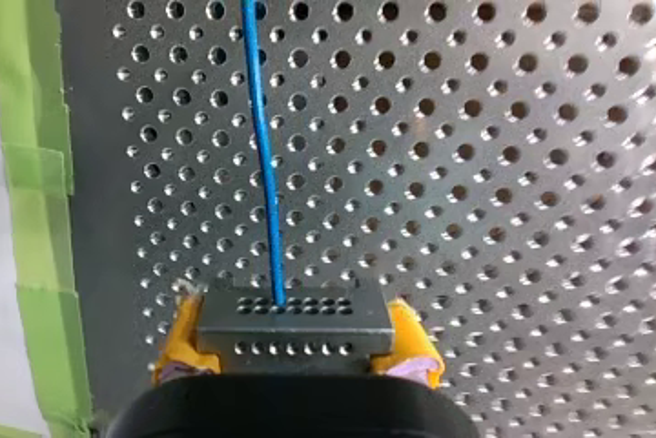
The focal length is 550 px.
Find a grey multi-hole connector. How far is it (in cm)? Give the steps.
Pixel: (316, 334)
Endpoints: (197, 326), (392, 329)
Apparent size = sqrt((392 - 197)**2 + (329 - 326)**2) = 195 px
True size ~ 4.4 cm
Depth = focal length * true size / apparent size = 550 * 4.4 / 195 = 12.4 cm
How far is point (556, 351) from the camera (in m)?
0.290
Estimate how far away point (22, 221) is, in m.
0.330
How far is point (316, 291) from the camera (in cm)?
13.8
